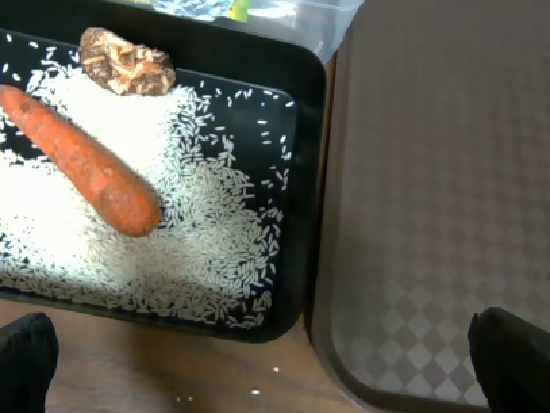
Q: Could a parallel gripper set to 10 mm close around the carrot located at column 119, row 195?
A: no
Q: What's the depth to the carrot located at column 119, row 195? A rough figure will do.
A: ~24 cm
